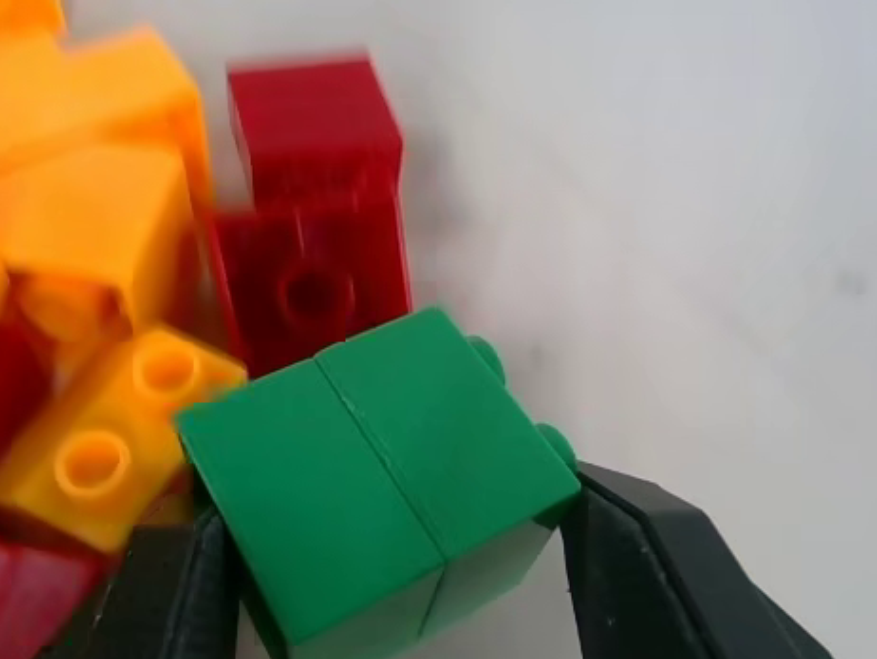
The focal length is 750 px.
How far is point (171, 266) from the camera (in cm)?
12.7
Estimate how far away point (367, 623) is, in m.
0.088
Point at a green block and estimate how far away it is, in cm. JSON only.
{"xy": [340, 555], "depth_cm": 8.5}
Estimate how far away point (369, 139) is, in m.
0.131
